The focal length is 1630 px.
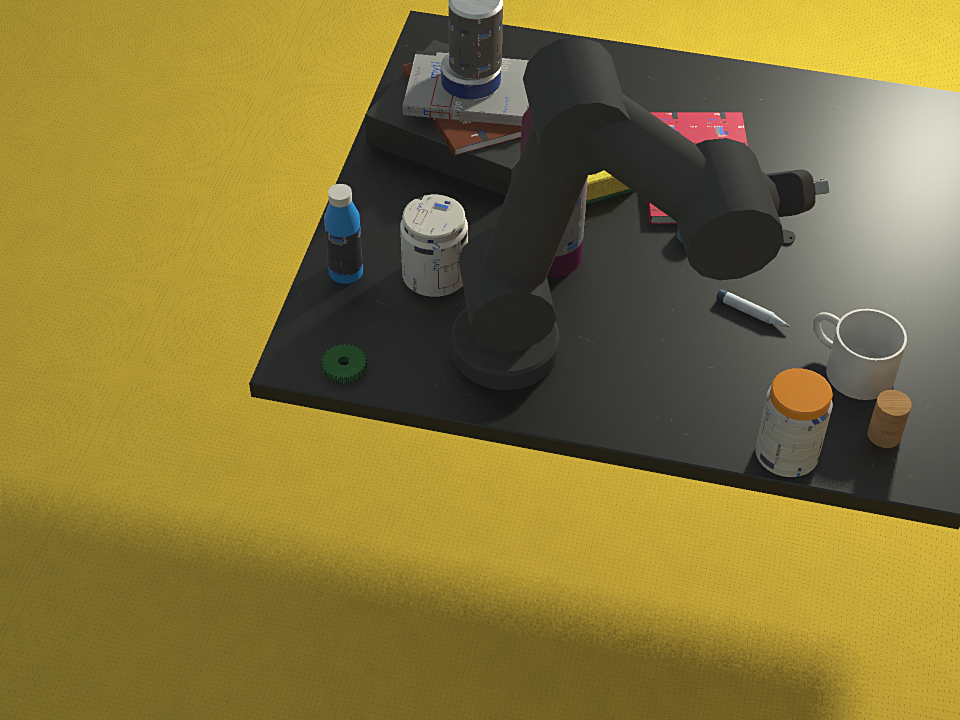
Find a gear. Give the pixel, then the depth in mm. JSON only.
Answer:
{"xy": [347, 370], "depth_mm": 2058}

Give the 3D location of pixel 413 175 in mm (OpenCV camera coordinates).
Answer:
(-94, -262, 2315)

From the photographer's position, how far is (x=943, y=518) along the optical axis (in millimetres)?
1940

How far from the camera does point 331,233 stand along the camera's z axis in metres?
2.109

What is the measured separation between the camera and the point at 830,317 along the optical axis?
2.048 metres

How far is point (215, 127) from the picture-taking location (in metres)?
3.463

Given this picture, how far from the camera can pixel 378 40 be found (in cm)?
366.4

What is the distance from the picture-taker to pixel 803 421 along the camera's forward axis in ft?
6.181

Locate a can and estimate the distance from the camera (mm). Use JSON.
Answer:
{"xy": [475, 37], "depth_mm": 2208}

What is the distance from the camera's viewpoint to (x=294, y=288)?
2.166 meters

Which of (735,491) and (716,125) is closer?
(716,125)

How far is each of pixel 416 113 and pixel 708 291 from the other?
48.5 centimetres

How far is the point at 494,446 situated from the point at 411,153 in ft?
2.423

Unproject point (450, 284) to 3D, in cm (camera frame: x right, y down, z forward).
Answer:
(-3.9, -9.9, 214.1)

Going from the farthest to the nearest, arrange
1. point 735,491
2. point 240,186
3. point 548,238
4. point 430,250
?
point 240,186 → point 735,491 → point 430,250 → point 548,238

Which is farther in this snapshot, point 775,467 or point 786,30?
point 786,30

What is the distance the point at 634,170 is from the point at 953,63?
211.8 cm

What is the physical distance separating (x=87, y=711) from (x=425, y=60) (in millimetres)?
1133

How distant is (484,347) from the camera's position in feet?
6.711
